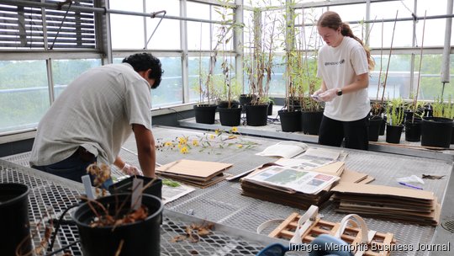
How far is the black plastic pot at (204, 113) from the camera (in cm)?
511.3
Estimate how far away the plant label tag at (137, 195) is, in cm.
77.6
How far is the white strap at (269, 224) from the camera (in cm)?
159.7
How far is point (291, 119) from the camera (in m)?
4.605
